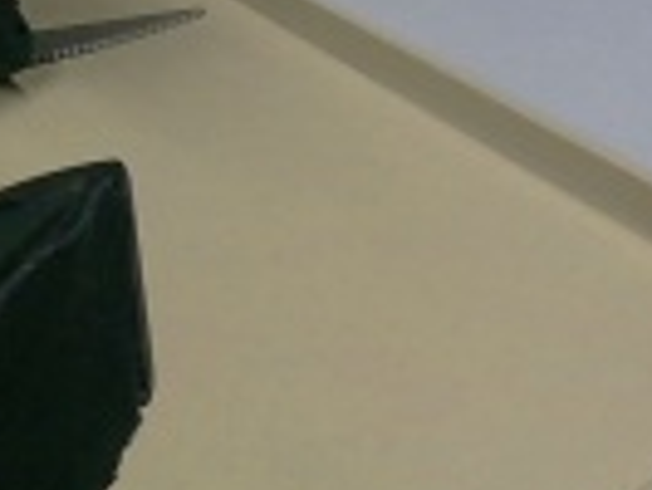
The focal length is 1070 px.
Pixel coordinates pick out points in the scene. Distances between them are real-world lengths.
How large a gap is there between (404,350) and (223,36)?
0.543 feet

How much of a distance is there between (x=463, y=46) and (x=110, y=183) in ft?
0.83

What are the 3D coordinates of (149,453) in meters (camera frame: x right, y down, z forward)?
(-0.032, 0.039, 0.217)

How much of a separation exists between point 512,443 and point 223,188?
0.12 meters

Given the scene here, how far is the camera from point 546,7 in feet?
1.12

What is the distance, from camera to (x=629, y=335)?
21.5 cm

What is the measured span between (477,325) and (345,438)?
0.123 ft

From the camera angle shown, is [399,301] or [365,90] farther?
[365,90]

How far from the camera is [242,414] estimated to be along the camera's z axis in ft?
0.72

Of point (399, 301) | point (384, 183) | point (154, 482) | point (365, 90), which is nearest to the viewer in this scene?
point (154, 482)

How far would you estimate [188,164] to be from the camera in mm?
295

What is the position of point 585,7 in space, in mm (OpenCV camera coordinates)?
(85, -78, 337)

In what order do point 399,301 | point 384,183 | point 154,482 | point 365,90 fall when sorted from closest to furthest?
point 154,482 → point 399,301 → point 384,183 → point 365,90

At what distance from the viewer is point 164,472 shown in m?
0.21

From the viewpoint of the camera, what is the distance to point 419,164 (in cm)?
27.6

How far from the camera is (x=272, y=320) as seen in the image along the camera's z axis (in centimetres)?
23.9

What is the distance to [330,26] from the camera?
0.33 m

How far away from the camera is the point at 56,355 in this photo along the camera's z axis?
0.264 ft

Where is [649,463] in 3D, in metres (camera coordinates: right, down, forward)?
(0.058, 0.040, 0.190)

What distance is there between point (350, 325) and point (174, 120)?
0.358ft

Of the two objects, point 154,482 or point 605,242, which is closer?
point 154,482

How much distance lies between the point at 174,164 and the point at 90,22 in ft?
0.36

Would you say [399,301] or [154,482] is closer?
[154,482]
